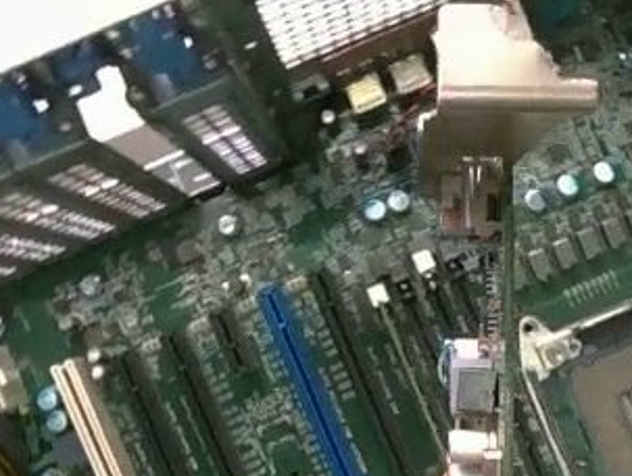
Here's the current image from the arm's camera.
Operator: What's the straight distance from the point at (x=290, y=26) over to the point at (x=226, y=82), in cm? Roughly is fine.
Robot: My estimate is 4 cm.
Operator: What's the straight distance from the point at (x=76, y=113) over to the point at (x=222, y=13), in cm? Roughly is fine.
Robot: My estimate is 5 cm.
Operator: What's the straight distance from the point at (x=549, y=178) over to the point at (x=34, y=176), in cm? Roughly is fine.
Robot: My estimate is 19 cm.
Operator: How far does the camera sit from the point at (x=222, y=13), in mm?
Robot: Depth: 229 mm.
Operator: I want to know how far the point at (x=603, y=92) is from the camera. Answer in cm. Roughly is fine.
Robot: 32 cm, roughly.
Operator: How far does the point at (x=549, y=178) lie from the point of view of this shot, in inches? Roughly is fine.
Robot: 12 in.
